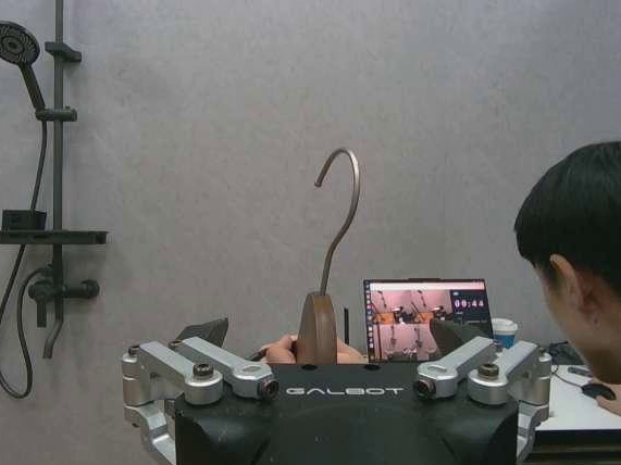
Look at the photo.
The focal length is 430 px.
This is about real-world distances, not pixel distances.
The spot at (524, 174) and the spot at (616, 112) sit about 0.37 m from each other.
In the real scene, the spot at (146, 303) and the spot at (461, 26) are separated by 1.35 m, point to point.
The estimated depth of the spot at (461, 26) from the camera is 1.37 m.
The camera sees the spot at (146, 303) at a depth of 1.35 m.
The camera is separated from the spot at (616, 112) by 1.39 m.
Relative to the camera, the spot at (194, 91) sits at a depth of 1.34 m.
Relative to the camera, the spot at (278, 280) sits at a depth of 1.36 m.
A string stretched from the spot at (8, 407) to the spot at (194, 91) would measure 1.16 m.
